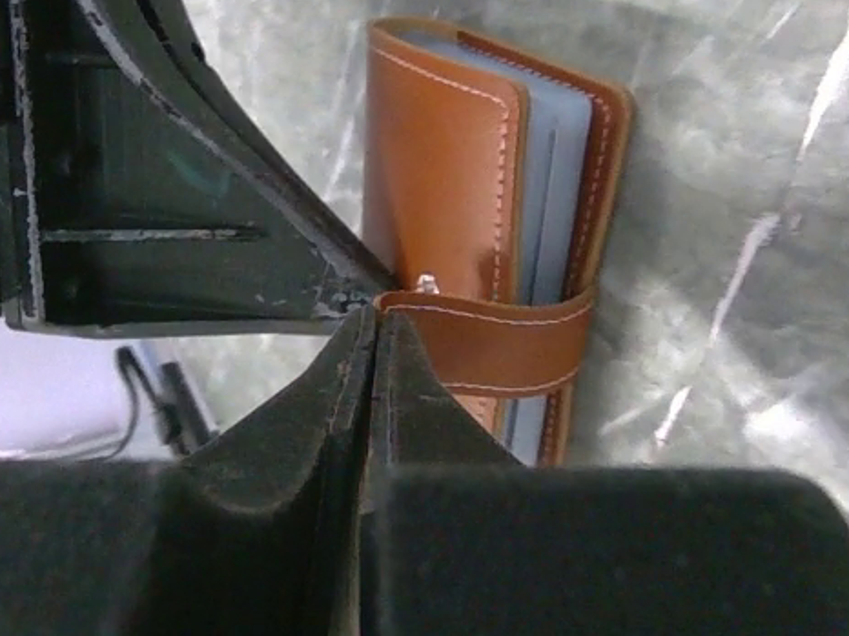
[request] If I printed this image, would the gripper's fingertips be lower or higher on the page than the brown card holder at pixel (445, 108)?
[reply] In the image, the gripper's fingertips appear lower than the brown card holder at pixel (445, 108).
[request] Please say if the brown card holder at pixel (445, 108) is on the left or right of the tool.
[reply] Hmm, right.
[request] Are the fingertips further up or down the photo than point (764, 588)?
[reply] The fingertips are further up in the photo.
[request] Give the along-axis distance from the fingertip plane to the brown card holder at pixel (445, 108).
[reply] 3.6 cm in the pointing direction.
